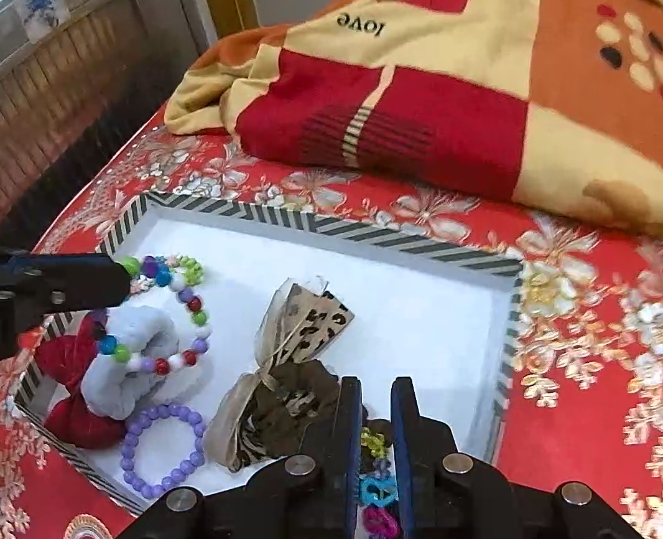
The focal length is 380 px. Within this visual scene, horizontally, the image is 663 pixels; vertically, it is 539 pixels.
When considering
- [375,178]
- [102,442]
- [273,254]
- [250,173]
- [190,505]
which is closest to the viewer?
[190,505]

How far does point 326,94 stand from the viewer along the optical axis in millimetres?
348

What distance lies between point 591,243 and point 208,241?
0.322 metres

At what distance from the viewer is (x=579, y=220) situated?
0.904ft

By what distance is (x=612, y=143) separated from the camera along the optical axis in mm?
245

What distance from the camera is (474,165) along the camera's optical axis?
10.87 inches

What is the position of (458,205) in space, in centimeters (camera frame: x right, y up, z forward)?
(10.4, 5.4, 30.3)

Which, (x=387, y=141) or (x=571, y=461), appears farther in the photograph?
(x=387, y=141)

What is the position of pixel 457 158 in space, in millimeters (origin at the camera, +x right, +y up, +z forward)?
(97, 88, 279)

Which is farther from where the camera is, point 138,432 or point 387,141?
point 387,141

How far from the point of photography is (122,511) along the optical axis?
0.194 meters

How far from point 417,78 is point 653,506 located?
385mm

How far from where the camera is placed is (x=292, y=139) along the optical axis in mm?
338

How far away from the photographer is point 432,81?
1.002 feet

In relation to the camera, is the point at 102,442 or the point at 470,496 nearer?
the point at 470,496

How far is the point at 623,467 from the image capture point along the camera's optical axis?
6.33 inches

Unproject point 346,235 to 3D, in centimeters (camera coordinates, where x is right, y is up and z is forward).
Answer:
(1.0, 2.4, 27.0)

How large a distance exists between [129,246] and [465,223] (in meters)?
0.296

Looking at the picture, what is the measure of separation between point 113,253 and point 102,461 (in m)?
0.178

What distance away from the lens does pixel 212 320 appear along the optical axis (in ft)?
0.886

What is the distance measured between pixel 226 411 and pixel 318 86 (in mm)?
315

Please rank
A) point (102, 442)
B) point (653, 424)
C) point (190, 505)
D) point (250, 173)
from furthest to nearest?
point (250, 173) > point (102, 442) > point (653, 424) > point (190, 505)

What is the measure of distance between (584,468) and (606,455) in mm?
18
